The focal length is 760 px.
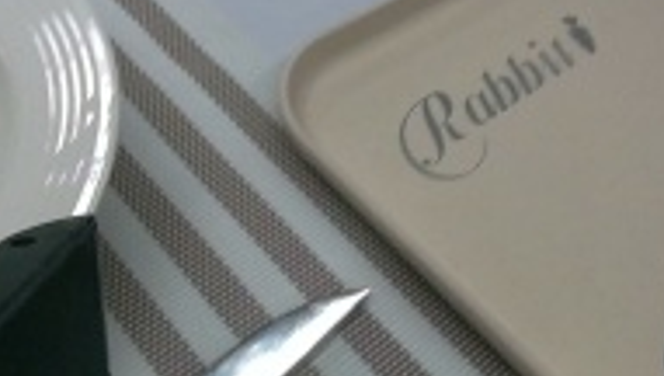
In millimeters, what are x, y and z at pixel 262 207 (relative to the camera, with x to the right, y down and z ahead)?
(-21, 6, 229)

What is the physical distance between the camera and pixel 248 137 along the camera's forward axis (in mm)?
245

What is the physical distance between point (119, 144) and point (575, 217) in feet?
0.475

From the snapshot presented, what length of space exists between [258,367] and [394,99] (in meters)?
0.107

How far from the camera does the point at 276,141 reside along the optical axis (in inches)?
9.65

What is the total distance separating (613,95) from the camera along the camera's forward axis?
0.887 ft

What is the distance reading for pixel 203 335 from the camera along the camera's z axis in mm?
203

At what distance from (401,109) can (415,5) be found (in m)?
0.052

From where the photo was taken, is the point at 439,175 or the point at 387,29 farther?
the point at 387,29

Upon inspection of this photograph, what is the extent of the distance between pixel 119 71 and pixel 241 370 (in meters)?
0.119

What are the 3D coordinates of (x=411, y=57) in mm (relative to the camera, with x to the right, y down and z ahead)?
(29, -46, 271)

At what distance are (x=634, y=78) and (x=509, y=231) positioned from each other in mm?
91

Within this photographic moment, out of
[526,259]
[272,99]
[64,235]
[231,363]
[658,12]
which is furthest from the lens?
[658,12]

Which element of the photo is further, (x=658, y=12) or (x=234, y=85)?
(x=658, y=12)

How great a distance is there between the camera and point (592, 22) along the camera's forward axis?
293mm

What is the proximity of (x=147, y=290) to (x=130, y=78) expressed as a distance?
83 mm

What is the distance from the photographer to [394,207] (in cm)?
23.1

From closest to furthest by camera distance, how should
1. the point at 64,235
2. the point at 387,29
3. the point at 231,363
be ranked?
1. the point at 64,235
2. the point at 231,363
3. the point at 387,29

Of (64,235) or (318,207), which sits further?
(318,207)

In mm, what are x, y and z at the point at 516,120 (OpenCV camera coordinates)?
(63, -23, 258)

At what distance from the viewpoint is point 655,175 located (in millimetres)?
250

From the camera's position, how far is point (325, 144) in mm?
243

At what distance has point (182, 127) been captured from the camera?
0.245 metres
